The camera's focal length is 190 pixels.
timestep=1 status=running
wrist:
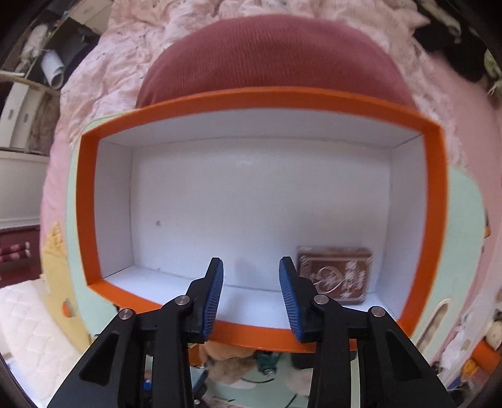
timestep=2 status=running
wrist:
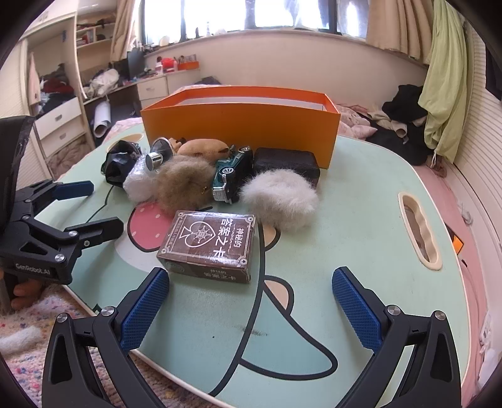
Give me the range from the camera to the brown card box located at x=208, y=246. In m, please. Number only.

0.110

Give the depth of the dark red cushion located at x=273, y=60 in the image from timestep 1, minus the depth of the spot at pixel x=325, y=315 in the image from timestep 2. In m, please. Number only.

0.029

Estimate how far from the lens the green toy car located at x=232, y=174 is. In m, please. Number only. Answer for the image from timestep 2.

0.148

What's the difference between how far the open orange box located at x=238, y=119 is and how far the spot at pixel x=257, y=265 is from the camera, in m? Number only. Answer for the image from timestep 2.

0.064

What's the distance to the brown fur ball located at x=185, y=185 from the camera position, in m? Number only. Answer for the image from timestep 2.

0.145

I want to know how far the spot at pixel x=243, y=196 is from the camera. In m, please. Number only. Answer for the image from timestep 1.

0.151

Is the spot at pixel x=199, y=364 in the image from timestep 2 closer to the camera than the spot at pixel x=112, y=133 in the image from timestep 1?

Yes.

